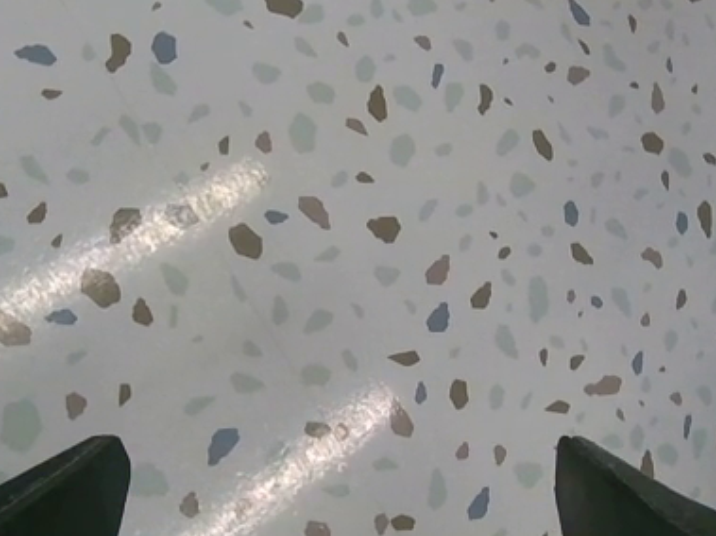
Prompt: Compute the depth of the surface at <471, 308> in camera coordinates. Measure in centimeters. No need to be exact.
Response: Approx. 41 centimeters

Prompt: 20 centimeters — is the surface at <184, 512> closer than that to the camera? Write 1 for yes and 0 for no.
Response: 0

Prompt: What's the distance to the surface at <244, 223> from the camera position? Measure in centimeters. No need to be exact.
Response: Approx. 36 centimeters

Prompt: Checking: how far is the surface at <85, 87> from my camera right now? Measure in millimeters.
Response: Approx. 338 millimeters

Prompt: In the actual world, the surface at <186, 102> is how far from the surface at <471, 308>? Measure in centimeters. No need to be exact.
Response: Approx. 18 centimeters

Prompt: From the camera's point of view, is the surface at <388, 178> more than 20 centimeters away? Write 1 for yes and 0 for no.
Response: 1

